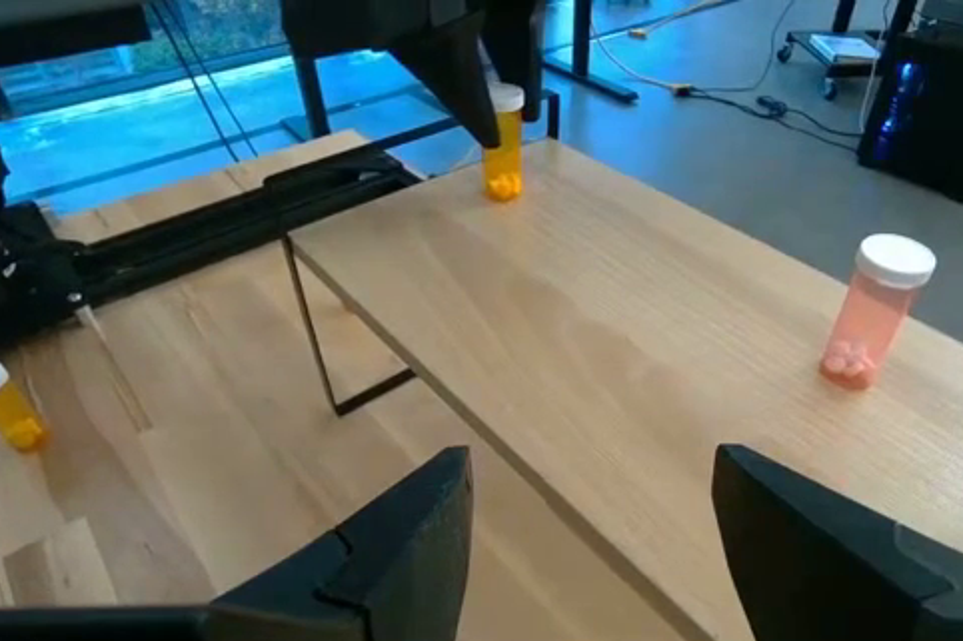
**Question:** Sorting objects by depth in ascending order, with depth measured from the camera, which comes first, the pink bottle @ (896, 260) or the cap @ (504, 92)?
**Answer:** The pink bottle

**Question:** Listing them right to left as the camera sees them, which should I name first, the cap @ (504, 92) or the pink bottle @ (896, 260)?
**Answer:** The pink bottle

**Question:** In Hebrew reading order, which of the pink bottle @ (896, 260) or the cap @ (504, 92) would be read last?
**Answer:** The cap

